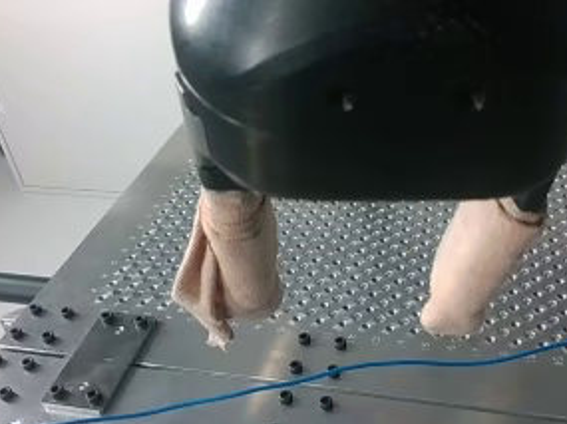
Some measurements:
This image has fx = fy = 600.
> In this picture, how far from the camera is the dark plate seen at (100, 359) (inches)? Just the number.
18.9
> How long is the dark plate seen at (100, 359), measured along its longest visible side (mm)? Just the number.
98
